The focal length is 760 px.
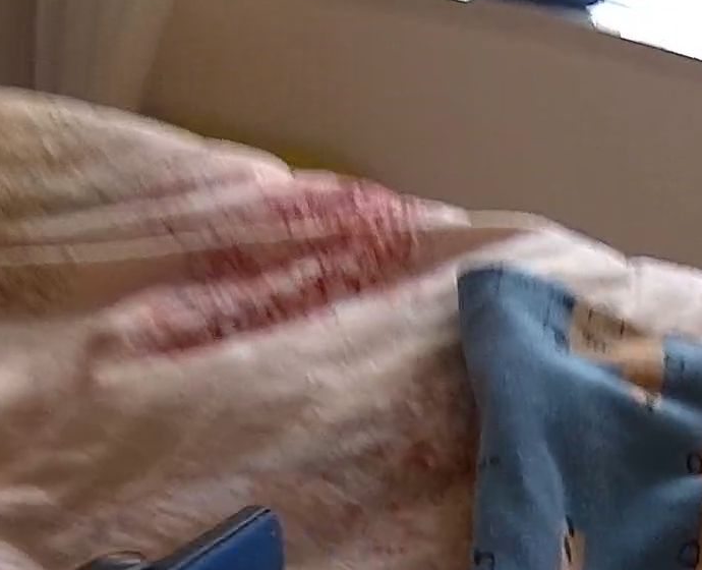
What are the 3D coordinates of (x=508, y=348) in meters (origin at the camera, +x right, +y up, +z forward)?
(0.055, -0.023, 0.263)

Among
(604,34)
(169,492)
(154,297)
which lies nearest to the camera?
(169,492)

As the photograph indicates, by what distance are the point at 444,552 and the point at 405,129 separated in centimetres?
141.9

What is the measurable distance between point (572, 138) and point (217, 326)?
131.9 cm

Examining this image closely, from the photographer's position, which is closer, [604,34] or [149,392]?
[149,392]

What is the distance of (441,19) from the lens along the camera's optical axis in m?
1.481

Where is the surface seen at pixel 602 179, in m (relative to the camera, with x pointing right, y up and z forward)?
(0.515, 0.223, 1.497)

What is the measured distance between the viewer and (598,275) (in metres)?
0.381

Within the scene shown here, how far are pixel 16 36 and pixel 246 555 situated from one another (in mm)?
1875

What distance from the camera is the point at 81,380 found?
281mm

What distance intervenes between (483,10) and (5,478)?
140.8 cm

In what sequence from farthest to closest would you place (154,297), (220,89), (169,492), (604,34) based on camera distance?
(220,89), (604,34), (154,297), (169,492)

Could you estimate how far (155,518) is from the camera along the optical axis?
23.8cm

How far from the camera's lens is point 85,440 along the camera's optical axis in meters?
0.259

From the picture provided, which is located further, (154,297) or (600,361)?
(154,297)

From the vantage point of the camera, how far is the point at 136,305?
0.320 m

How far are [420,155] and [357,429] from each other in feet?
4.511

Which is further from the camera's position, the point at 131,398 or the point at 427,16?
the point at 427,16

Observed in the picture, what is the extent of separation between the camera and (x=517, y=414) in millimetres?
240

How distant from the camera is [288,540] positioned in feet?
0.787

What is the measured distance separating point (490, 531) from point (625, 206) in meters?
1.413

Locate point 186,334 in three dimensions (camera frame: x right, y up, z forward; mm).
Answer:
(-68, -19, 308)

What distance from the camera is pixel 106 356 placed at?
293 mm
